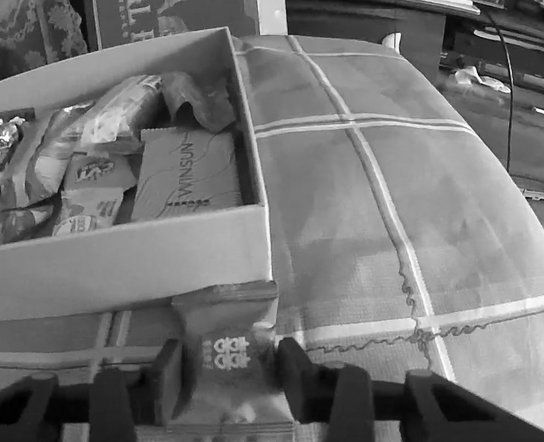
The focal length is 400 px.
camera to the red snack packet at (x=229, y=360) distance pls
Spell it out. thirteen centimetres
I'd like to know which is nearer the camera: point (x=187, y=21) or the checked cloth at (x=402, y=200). the checked cloth at (x=402, y=200)
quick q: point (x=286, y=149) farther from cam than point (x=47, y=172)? yes
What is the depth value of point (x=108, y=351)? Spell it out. seventeen centimetres
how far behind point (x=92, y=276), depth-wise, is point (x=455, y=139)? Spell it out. thirteen centimetres
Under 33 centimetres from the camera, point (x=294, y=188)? yes
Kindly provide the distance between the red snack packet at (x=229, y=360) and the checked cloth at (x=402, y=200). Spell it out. fifteen centimetres
